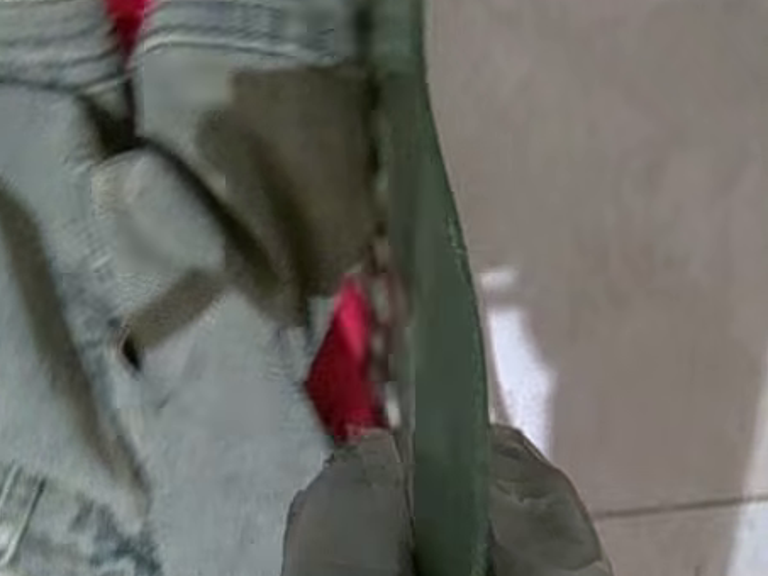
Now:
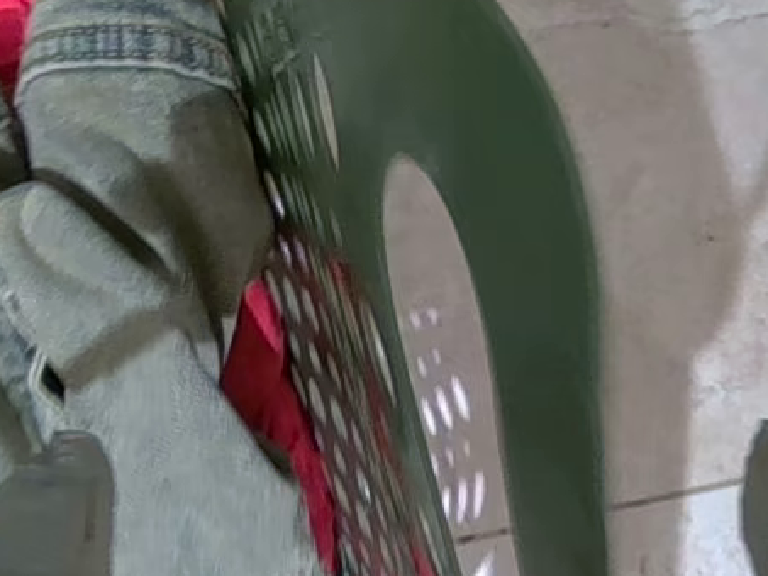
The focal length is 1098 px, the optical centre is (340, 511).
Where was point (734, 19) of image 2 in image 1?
out of view
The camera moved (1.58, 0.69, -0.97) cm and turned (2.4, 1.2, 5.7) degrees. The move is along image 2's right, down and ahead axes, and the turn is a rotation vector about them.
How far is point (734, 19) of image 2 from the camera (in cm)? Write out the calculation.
Same point in image 1: out of view, so can't triangulate
Estimated depth ≈ 44.4 cm
